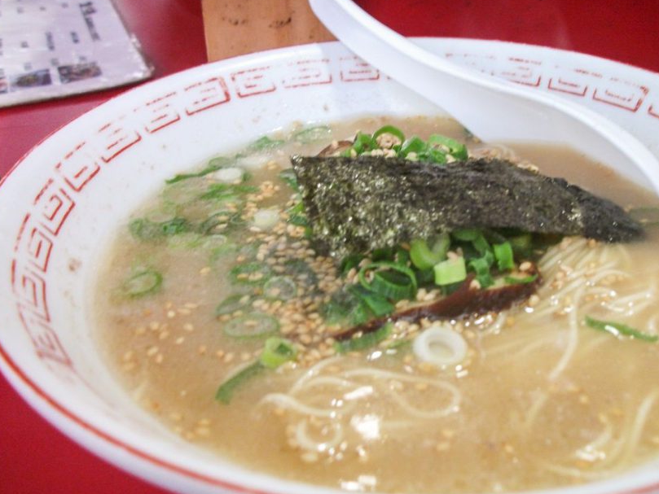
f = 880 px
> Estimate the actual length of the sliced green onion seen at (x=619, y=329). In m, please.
close to 0.017 m
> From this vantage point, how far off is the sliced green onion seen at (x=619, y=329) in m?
I'd say 0.194 m.
